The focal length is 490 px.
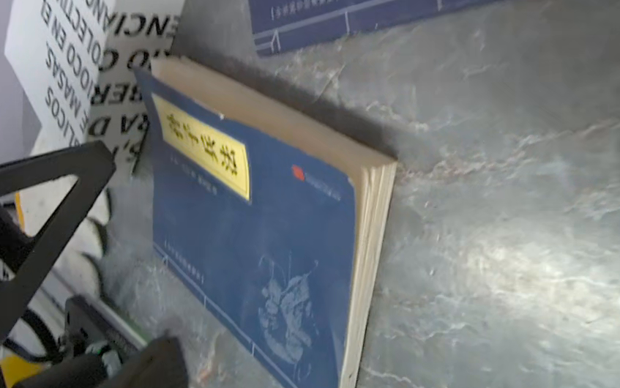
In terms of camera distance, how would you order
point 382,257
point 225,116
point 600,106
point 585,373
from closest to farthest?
point 600,106
point 585,373
point 382,257
point 225,116

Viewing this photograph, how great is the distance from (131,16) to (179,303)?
0.182 metres

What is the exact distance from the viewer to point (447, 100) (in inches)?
7.41

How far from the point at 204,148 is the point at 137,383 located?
0.671 feet

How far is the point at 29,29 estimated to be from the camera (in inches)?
16.10

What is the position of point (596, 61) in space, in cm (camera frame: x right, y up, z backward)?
(9.2, 3.9, -14.2)

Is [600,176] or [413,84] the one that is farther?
[413,84]

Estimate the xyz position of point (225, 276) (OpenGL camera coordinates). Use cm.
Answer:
(-4.4, -4.0, -30.7)

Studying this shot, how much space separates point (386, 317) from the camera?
23.4 cm

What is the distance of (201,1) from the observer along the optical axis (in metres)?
0.310

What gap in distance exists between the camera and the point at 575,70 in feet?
0.484

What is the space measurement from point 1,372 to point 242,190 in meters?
0.225

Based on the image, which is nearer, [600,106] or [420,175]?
[600,106]

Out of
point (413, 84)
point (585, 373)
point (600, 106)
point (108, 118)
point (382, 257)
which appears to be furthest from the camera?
point (108, 118)

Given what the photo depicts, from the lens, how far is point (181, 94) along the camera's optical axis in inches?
11.24

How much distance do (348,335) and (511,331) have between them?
7.5cm

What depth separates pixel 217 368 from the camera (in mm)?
353

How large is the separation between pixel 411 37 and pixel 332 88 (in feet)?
0.170

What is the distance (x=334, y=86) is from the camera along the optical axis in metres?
0.235

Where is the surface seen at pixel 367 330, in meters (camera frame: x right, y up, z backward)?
(0.029, -0.057, -0.245)

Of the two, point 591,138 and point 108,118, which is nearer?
point 591,138

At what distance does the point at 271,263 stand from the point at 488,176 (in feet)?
0.413

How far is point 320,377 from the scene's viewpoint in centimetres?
25.7
